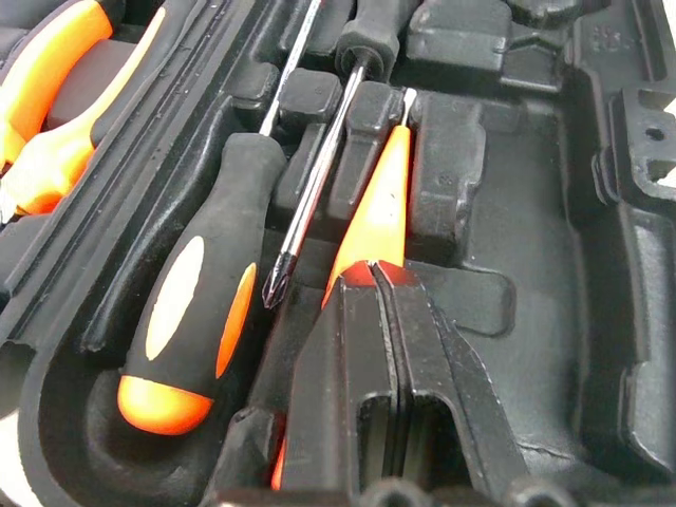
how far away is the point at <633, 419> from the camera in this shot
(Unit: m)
Estimated at 0.088 metres.
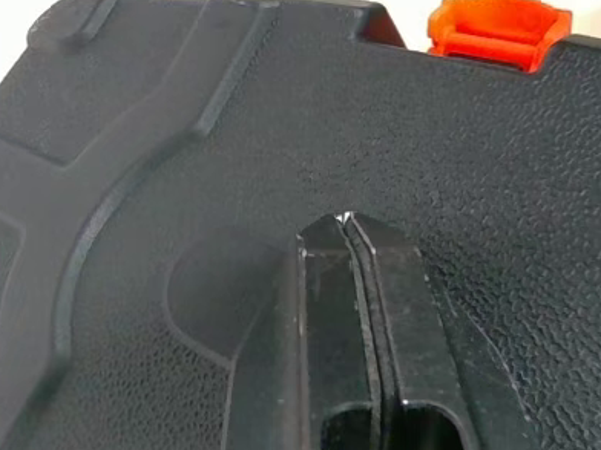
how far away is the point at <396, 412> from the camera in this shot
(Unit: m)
Estimated at 0.061 metres.
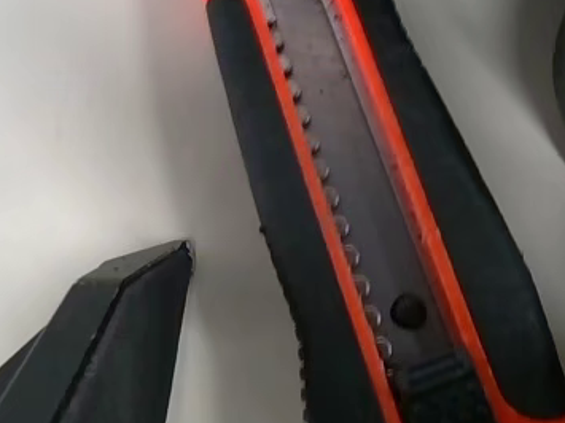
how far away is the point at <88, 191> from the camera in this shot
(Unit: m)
Estimated at 0.108 metres.
